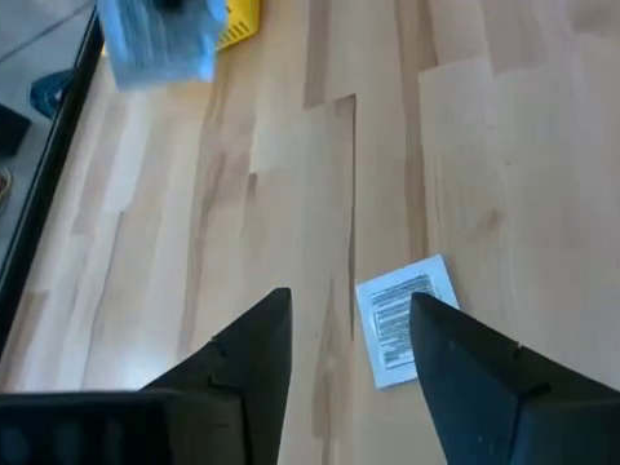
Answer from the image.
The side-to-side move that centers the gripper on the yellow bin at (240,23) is 7cm to the left.
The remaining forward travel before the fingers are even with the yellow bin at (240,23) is 30cm.
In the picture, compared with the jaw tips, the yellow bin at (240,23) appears higher.
